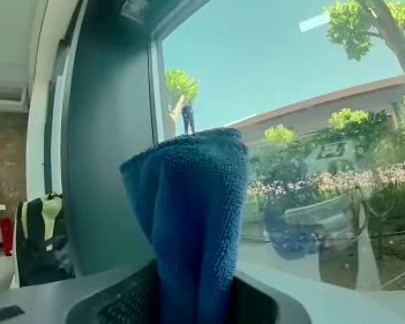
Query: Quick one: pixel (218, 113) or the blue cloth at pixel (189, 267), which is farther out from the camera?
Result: pixel (218, 113)
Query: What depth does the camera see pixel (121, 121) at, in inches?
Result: roughly 8.1 inches
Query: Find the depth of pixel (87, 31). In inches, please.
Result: roughly 7.1 inches
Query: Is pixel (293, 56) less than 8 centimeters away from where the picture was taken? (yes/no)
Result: no
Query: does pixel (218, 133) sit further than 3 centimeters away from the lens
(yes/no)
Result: yes
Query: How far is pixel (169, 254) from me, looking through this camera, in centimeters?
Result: roughly 7.1 centimeters
